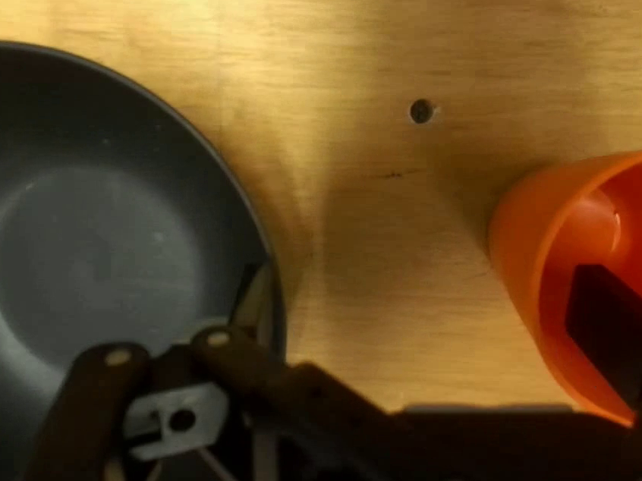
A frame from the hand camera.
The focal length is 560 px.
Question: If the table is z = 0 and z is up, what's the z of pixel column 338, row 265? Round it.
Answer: 0 cm.

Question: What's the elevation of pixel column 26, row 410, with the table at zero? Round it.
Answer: 2 cm.

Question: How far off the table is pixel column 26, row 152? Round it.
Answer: 2 cm.

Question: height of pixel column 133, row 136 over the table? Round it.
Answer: 2 cm.

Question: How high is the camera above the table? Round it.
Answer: 24 cm.

